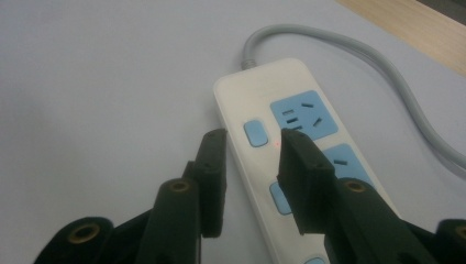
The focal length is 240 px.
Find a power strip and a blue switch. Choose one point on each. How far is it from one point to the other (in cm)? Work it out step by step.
Power strip: at (308, 110), depth ≈ 15.6 cm
Blue switch: at (255, 132), depth ≈ 15.1 cm
Gap in the image plane ≈ 3.8 cm
Depth gap = 15.6 − 15.1 = 0.5 cm
Total distance = √(gap in the image plane² + depth gap²) = √(3.8² + 0.5²) = 3.8 cm
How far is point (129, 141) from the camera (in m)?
0.182
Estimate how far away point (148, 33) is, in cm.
23.5
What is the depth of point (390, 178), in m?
0.166
